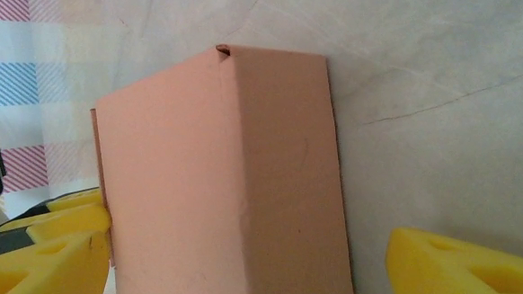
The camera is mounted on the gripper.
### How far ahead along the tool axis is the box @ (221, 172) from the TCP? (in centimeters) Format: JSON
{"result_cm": 1.5}

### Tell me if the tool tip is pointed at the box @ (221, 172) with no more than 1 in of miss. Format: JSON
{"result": true}

